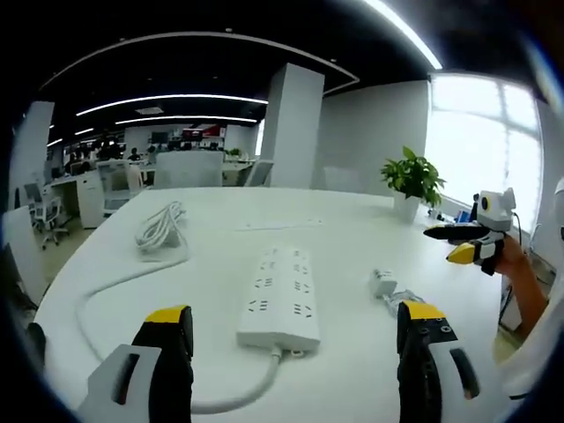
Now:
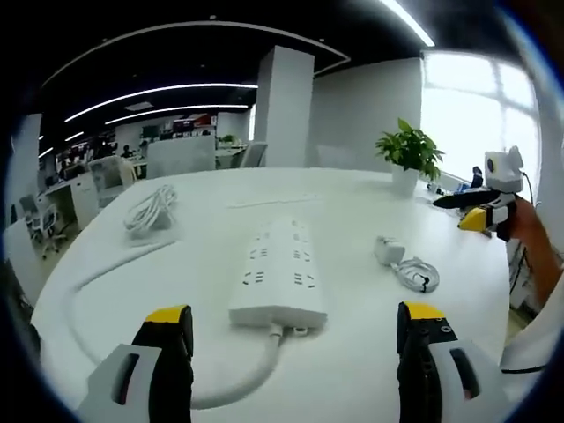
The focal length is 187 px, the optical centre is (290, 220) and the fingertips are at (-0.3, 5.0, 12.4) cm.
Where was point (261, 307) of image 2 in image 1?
[264, 333]
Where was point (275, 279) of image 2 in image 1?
[277, 308]
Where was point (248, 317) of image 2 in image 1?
[253, 340]
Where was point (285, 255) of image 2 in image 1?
[286, 284]
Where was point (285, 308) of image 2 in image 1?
[284, 335]
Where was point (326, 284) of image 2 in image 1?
[322, 313]
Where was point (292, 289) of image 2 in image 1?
[291, 318]
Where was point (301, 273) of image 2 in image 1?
[300, 304]
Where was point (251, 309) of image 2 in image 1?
[255, 334]
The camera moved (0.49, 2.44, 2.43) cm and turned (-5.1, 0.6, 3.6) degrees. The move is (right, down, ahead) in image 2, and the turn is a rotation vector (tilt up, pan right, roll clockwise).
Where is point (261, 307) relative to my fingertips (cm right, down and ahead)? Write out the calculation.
Match in image 1: (264, 333)
Lens distortion: too large to triangulate
Depth by eye ≈ 14.6 cm
Right of the camera ≈ -2.5 cm
Down from the camera ≈ 7.5 cm
Offset = (right, down, depth) - fingertips = (-2.5, 7.5, 14.6) - (-0.3, 5.0, 12.4) = (-2.2, 2.5, 2.2) cm
Would closing now pinch that exact spot? no
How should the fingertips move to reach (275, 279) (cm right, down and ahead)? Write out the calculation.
Match in image 1: (277, 308)
Lens distortion: too large to triangulate
Depth by eye ≈ 17.7 cm
Right of the camera ≈ -1.4 cm
Down from the camera ≈ 5.8 cm
Offset = (right, down, depth) - fingertips = (-1.4, 5.8, 17.7) - (-0.3, 5.0, 12.4) = (-1.1, 0.8, 5.3) cm
Would closing now pinch that exact spot? no
